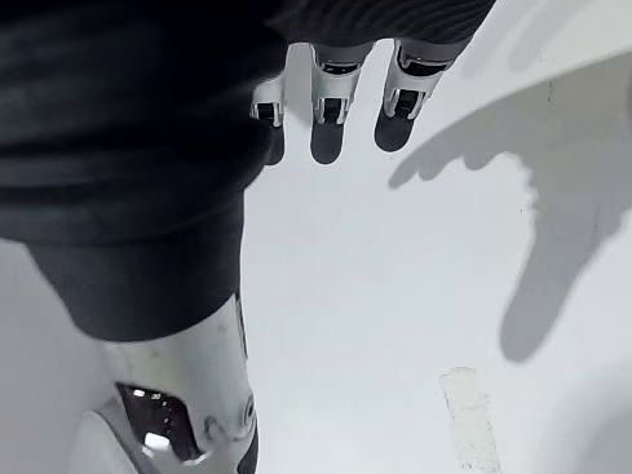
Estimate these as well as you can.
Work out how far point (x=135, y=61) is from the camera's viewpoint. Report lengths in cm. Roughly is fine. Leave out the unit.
4

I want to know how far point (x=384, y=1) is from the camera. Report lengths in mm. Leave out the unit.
66

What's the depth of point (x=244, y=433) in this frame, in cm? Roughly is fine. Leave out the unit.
7

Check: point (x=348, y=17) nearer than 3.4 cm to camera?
no

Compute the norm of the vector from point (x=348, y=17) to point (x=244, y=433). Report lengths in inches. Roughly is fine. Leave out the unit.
3

